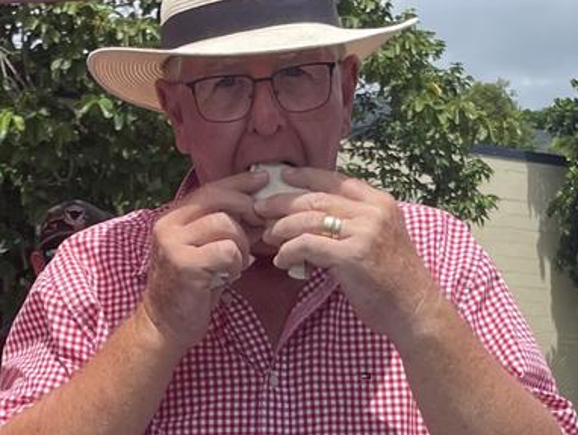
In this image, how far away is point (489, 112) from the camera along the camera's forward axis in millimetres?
12254

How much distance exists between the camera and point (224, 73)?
1507 mm

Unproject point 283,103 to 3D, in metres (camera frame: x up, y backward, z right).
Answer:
(0.12, -1.49, -0.01)

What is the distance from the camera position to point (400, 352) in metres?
1.33

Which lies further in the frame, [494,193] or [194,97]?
[494,193]

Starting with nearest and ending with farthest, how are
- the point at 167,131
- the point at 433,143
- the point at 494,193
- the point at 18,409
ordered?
1. the point at 18,409
2. the point at 167,131
3. the point at 433,143
4. the point at 494,193

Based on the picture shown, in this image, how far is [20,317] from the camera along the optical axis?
159cm

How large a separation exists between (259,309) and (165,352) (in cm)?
24

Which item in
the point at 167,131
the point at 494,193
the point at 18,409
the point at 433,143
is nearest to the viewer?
the point at 18,409

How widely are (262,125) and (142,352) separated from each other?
0.29 meters

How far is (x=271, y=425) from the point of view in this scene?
58.8 inches

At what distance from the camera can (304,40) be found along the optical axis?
1494mm

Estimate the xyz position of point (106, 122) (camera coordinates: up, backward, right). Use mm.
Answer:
(622, -8914, -1190)

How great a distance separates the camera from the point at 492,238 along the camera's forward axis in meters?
17.7

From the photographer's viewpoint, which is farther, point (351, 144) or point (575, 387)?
point (575, 387)

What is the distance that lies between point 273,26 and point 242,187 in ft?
0.83

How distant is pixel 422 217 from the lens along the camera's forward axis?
5.30ft

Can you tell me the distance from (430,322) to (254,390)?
0.93 feet

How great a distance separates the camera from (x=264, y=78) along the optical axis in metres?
1.50

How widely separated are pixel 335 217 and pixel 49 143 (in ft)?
25.1

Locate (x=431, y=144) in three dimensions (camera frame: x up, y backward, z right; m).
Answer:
(0.62, -11.65, 1.22)

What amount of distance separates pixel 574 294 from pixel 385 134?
7.29 meters

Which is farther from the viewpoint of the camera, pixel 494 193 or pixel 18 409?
pixel 494 193
